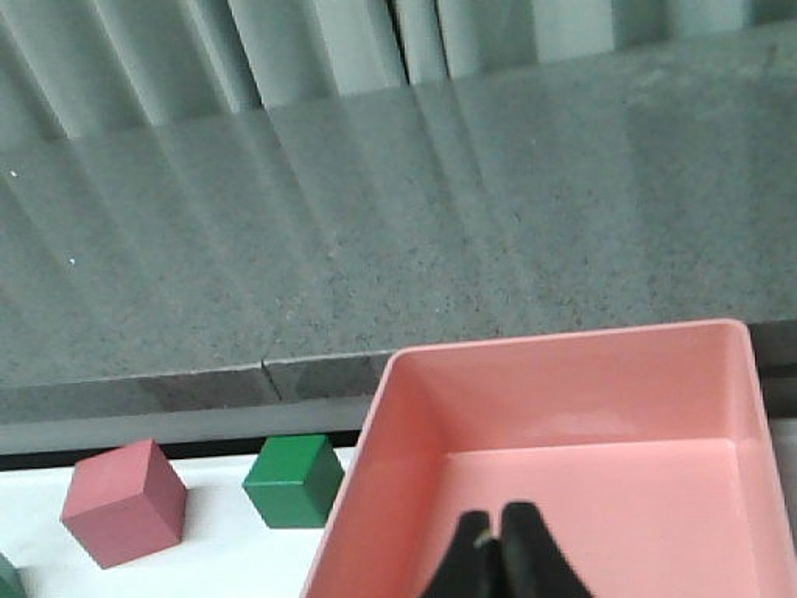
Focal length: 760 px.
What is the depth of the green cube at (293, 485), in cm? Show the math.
True span ≈ 6.5 cm
Opposite edges: (293, 436), (293, 527)
Span in the image = 527 − 436 = 91 px
Depth = focal length × true span / span in the image = 760 × 6.5 / 91 = 54.3 cm
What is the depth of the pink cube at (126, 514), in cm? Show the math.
True span ≈ 8.2 cm
Opposite edges: (106, 452), (141, 557)
Span in the image = √((141 − 106)² + (557 − 452)²) = 111 px
Depth = focal length × true span / span in the image = 760 × 8.2 / 111 = 56.1 cm
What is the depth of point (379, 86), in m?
1.08
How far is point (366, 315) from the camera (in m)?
0.59
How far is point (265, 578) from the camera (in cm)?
53.3
